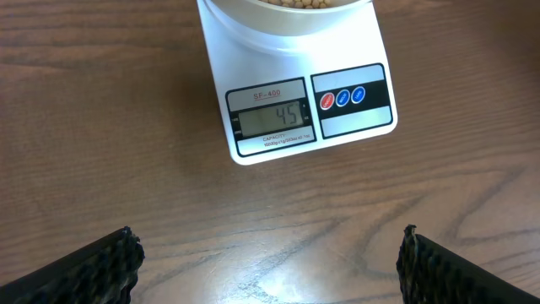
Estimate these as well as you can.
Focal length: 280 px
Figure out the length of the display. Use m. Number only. 0.051
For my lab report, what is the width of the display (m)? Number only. 0.020
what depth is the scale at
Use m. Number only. 0.230
